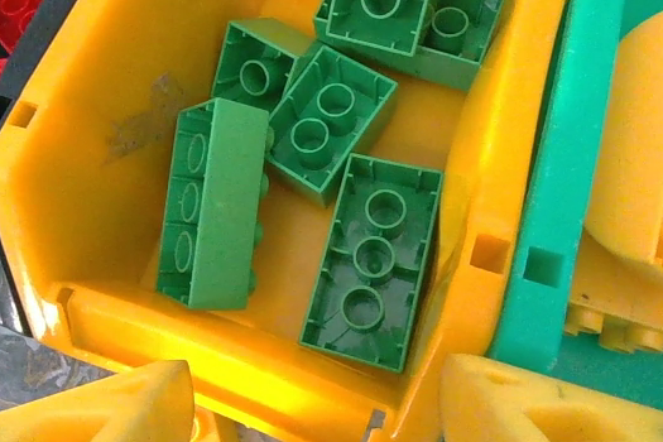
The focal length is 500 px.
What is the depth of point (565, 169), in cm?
9.9
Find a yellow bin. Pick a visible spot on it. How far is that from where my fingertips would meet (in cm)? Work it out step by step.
Where the fingertips would meet: pixel (316, 381), depth ~ 9.3 cm
Yellow bin: pixel (75, 168), depth ~ 13.7 cm
Ahead = object depth - fingertip depth = 13.7 - 9.3 = 4.4 cm
Right of the fingertips ~ -6.7 cm
Down from the fingertips ~ -4.3 cm
Total distance = sqrt(ahead**2 + right**2 + down**2) = sqrt(4.4**2 + (-6.7)**2 + (-4.3)**2) = 9.1 cm
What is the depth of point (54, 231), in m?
0.136
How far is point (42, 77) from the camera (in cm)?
12.5
